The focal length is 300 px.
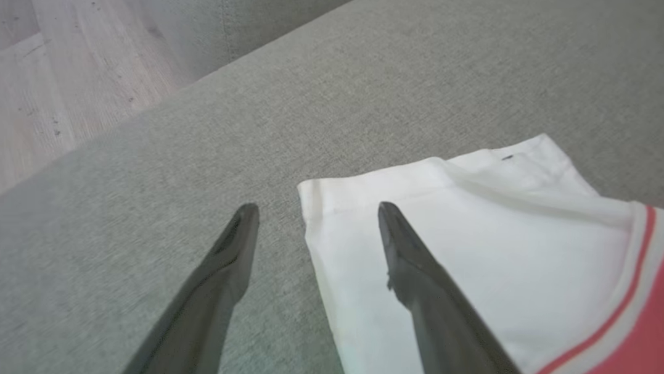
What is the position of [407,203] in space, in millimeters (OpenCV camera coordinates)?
(35, 8, 143)

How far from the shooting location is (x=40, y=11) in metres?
0.702

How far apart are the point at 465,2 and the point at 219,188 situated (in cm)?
19.8

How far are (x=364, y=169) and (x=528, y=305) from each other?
0.087 meters

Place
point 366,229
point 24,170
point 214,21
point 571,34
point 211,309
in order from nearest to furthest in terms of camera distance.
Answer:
1. point 211,309
2. point 366,229
3. point 571,34
4. point 214,21
5. point 24,170

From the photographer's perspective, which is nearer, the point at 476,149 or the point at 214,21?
the point at 476,149

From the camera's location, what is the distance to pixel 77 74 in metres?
0.632

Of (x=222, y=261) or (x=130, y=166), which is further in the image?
(x=130, y=166)

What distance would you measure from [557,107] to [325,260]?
14.5 centimetres

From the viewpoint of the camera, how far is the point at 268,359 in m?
0.116

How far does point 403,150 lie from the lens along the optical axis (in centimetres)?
15.2

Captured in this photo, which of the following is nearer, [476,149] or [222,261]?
[222,261]

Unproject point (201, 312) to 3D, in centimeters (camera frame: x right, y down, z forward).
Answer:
(-2.8, 2.7, 6.3)

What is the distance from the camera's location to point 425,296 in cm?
7.2

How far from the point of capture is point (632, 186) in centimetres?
14.3

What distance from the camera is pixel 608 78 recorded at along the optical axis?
16.9 cm

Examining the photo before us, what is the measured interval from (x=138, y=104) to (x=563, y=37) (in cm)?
69.3

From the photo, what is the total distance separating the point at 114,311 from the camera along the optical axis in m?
0.123

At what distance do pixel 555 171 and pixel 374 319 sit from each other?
4.19 inches

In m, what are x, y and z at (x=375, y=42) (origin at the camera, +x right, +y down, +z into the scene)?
(0.027, -0.090, 0.189)

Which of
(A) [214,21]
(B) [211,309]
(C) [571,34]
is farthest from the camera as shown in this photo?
(A) [214,21]

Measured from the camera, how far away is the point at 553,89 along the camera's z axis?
0.165 m

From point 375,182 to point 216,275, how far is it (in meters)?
0.091
